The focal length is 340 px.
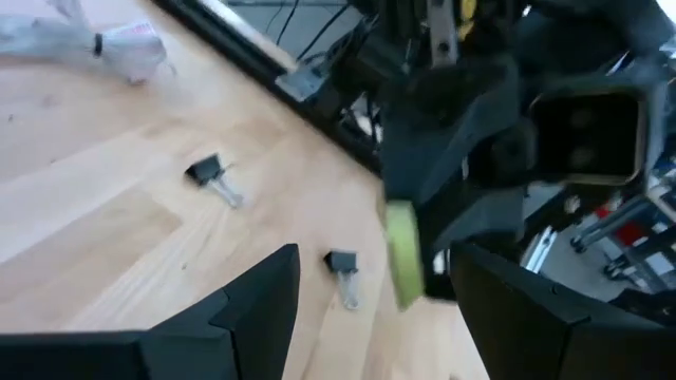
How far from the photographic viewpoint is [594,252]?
437.1 centimetres

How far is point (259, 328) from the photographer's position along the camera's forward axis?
7.0cm

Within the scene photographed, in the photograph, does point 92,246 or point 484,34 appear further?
point 92,246

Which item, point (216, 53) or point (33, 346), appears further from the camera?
point (216, 53)

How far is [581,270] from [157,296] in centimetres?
456.2

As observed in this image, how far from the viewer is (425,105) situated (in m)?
0.147

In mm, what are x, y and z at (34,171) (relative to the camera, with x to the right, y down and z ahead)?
(-209, -15, 231)

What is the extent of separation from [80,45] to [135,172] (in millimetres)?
140

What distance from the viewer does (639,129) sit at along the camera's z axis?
14.4 cm

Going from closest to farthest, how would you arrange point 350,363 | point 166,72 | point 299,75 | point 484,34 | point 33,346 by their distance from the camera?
point 33,346 → point 484,34 → point 350,363 → point 166,72 → point 299,75

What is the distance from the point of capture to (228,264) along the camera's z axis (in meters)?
0.271

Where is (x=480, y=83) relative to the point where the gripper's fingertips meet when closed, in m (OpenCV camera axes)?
(0.047, -0.064, 0.030)

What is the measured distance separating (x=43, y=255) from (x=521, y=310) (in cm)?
25.1

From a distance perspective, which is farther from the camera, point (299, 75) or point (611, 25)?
point (299, 75)

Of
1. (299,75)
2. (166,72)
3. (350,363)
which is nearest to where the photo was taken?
(350,363)

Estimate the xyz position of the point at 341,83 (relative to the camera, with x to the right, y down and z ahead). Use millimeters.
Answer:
(1, -158, 493)

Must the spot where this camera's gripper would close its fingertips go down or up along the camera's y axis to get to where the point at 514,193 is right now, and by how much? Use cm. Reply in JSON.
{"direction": "up", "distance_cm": 1.9}

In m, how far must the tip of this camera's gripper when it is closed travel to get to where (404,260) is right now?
0.010

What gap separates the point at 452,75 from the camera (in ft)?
0.477

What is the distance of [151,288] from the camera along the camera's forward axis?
0.735 feet

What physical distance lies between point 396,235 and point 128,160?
0.858ft

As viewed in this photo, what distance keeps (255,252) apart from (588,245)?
499.6cm

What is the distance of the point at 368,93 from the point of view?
0.502 metres

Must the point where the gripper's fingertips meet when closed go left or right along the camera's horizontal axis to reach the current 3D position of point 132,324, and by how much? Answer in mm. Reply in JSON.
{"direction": "left", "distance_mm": 135}

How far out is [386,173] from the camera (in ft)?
0.381

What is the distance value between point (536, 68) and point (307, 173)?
0.897 feet

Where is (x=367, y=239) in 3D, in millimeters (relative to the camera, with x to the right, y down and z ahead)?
(31, 53, 400)
